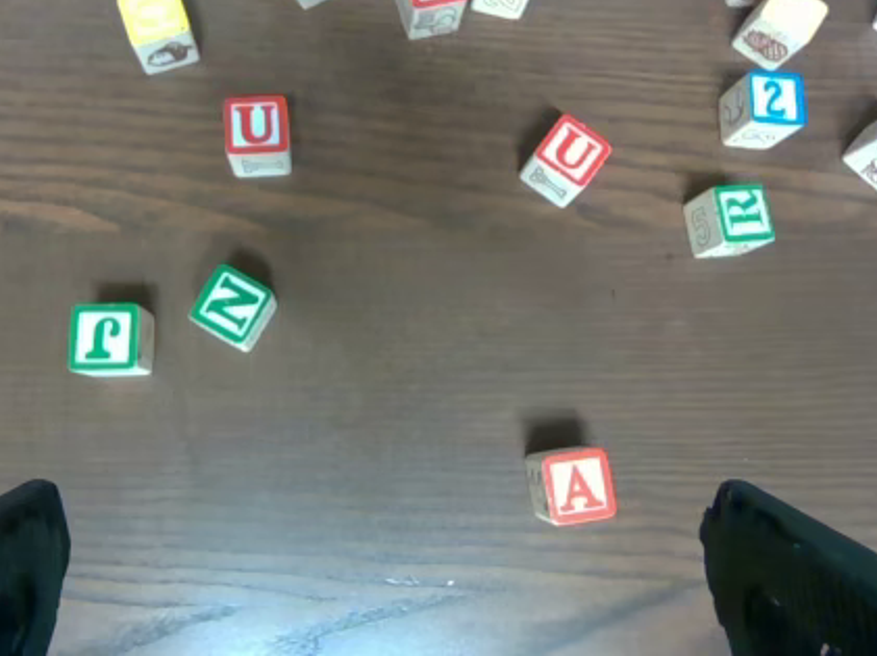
Prompt: Euclidean distance, fingertips → the green-printed cube @ (234, 311)?
Response: About 22.6 cm

Prompt: How far from the camera would you say the block @ (571, 155) is?
Response: About 33.8 cm

Prompt: fingers to the blue-printed cube @ (761, 105) how far
Response: About 34.9 cm

Prompt: How far should you strafe to line up with the block @ (571, 155)?
Response: 9.6 cm to the right

